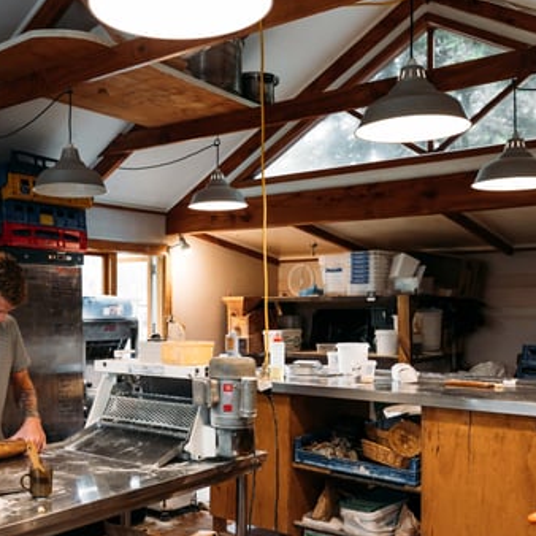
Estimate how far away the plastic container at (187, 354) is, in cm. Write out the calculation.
Endpoints: (160, 352), (214, 354)
Actual span ≈ 20.1 cm
Span in pixels = √((214 − 160)² + (354 − 352)²) = 54 px
Focal length ≈ 690 px
Depth = focal length × actual span ÷ span in pixels = 690 × 20.1 ÷ 54 = 256.8 cm
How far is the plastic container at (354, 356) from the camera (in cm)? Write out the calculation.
Endpoints: (335, 347), (369, 347)
Actual span ≈ 19.1 cm
Span in pixels = 369 − 335 = 34 px
Depth = focal length × actual span ÷ span in pixels = 690 × 19.1 ÷ 34 = 387.6 cm
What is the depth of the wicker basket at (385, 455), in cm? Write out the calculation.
Endpoints: (360, 446), (409, 464)
Actual span ≈ 25.3 cm
Span in pixels = √((409 − 360)² + (464 − 446)²) = 52 px
Depth = focal length × actual span ÷ span in pixels = 690 × 25.3 ÷ 52 = 335.7 cm
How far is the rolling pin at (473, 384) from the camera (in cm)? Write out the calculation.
Endpoints: (444, 382), (504, 386)
Actual span ≈ 29.5 cm
Span in pixels = √((504 − 444)² + (386 − 382)²) = 60 px
Depth = focal length × actual span ÷ span in pixels = 690 × 29.5 ÷ 60 = 339.2 cm
